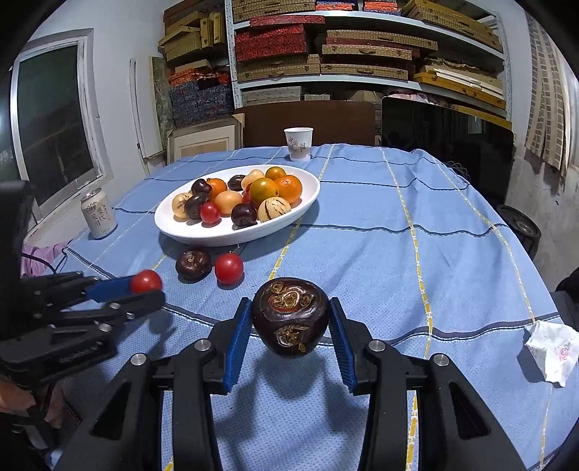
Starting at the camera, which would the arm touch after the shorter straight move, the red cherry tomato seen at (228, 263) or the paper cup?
the red cherry tomato
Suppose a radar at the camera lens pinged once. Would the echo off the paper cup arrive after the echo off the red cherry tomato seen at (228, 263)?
yes
